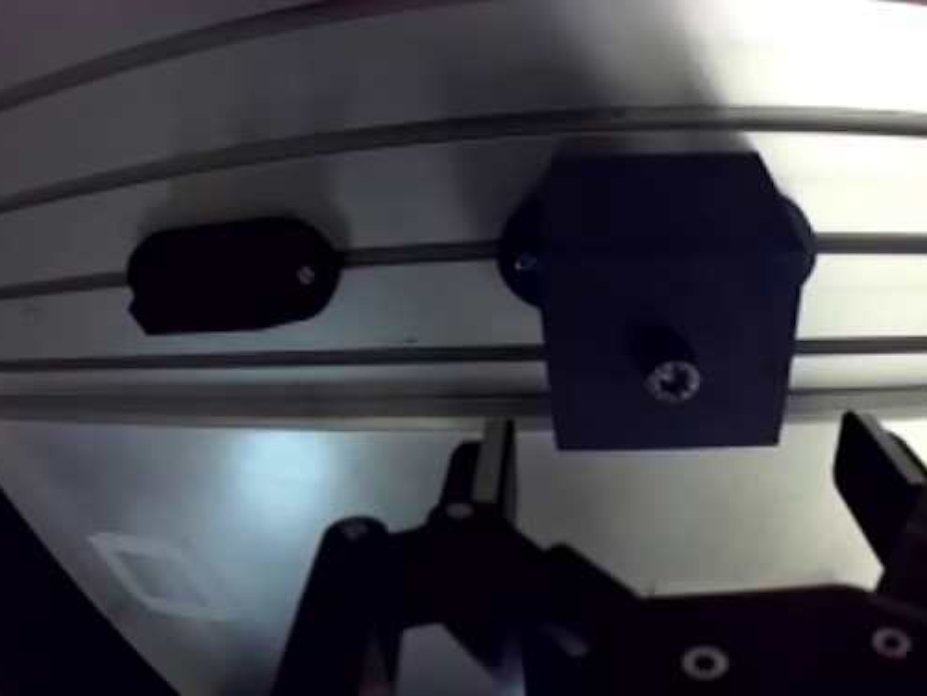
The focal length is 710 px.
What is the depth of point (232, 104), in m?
0.236
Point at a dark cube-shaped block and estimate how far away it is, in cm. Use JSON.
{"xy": [672, 297], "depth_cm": 19.6}
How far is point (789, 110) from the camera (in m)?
0.230
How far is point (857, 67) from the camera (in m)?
0.213
